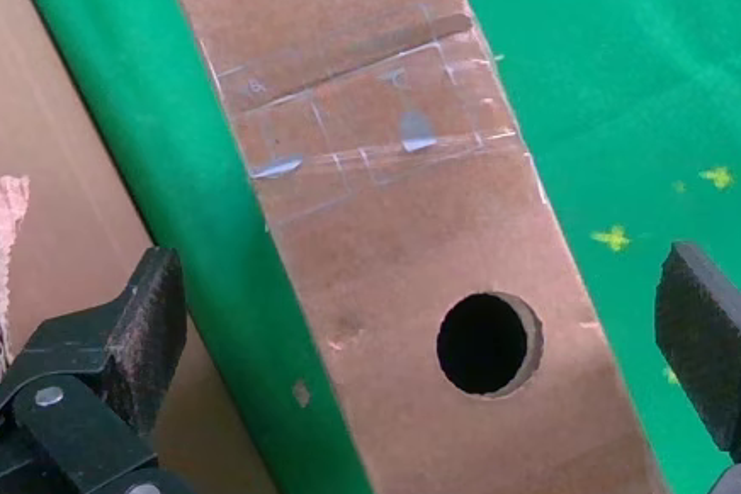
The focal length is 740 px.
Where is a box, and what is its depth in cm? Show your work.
Pixel: (415, 274)
Endpoints: (301, 310), (551, 209)
Apparent size = √((551 - 301)² + (310 - 209)²) = 270 px
Actual size ≈ 5.4 cm
Depth = focal length · actual size / apparent size = 740 · 5.4 / 270 = 14.8 cm
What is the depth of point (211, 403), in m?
0.35
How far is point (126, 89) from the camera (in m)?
0.37
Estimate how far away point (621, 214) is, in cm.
39.0
